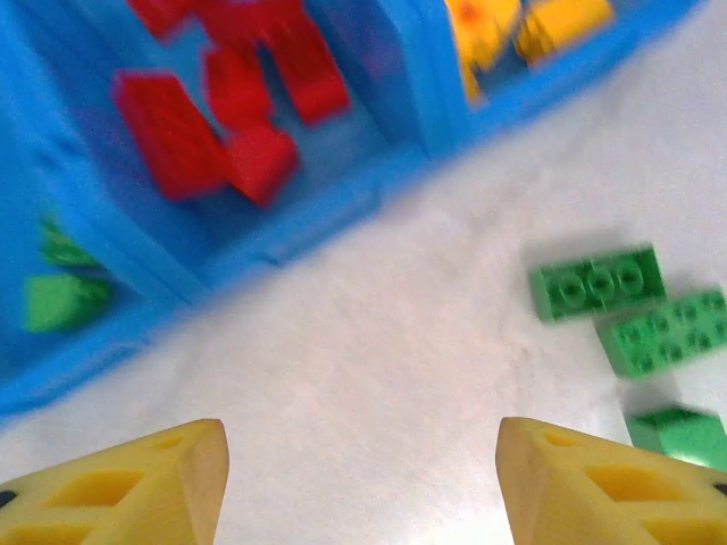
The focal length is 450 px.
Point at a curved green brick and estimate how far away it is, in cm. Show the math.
Location: (609, 283)
Edge pixels: (533, 297), (660, 272)
Apparent size = sqrt((660 - 533)^2 + (297 - 272)^2) = 129 px
Physical size ≈ 6.7 cm
Depth = focal length * physical size / apparent size = 450 * 6.7 / 129 = 23.4 cm
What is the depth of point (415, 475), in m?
0.256
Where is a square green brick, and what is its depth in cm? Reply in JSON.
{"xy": [677, 432], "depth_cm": 22.0}
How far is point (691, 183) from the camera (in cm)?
26.6
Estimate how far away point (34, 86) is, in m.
0.180
